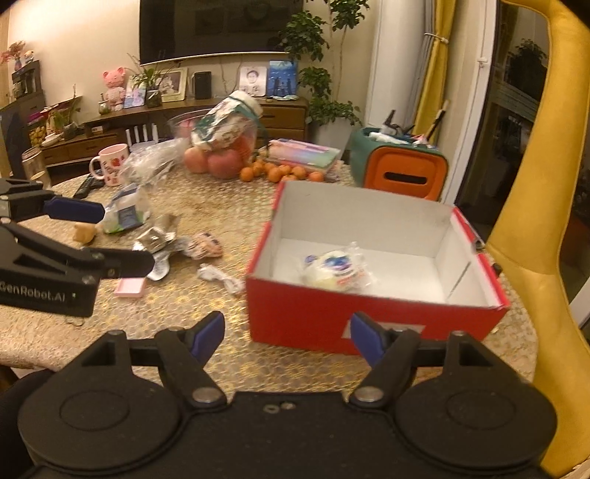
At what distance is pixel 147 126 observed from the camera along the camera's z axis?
1716 mm

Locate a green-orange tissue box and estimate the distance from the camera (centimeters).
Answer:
[398,168], 49.1 centimeters

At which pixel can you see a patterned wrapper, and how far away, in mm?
(205, 244), 393 mm

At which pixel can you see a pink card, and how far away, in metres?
(129,287), 0.340 metres

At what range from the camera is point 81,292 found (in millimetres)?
100

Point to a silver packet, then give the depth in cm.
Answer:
(155, 240), 37.3 cm

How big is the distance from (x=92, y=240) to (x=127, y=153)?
0.951 ft

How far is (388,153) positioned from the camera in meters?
0.474

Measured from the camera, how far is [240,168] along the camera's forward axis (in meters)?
0.623

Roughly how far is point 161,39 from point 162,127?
711mm

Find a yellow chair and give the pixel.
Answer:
(534, 220)

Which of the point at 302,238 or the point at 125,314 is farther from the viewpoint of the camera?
the point at 302,238

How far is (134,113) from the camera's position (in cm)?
148.4

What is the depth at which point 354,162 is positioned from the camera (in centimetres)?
56.4

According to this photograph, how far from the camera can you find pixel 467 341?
0.244 ft

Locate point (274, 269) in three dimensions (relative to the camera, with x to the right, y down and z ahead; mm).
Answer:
(-22, 25, 396)

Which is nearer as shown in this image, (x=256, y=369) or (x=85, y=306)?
(x=85, y=306)

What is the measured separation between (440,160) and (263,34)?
1648 mm

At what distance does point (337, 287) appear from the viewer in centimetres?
34.0

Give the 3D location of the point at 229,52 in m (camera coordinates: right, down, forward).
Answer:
(-0.417, -1.378, 1.499)

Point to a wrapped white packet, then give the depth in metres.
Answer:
(333, 271), 0.342 metres

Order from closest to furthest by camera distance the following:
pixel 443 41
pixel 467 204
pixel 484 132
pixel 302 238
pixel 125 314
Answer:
pixel 125 314, pixel 302 238, pixel 443 41, pixel 484 132, pixel 467 204

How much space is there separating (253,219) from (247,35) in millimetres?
1685
